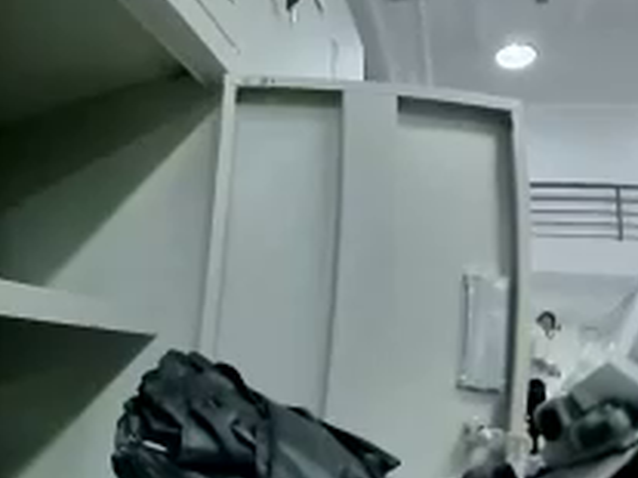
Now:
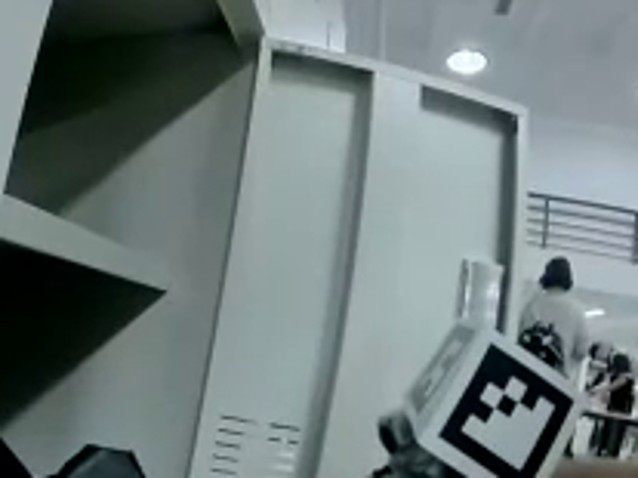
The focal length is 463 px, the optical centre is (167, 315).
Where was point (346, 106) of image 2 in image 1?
[319, 130]
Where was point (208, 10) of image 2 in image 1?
[168, 58]
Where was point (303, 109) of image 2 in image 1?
[275, 140]
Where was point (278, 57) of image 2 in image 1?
[244, 92]
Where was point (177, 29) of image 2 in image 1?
[156, 77]
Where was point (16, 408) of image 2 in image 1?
[27, 459]
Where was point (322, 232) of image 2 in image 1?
[302, 263]
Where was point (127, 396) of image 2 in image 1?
hidden
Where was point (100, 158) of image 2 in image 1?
[93, 211]
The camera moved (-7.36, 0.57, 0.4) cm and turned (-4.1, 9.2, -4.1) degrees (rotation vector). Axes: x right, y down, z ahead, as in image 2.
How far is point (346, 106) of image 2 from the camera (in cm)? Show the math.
Match in image 1: (319, 130)
Lens distortion: too large to triangulate
Estimated depth ≈ 36.2 cm
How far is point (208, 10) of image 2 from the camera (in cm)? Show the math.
Match in image 1: (168, 58)
Lens distortion: too large to triangulate
Estimated depth ≈ 35.8 cm
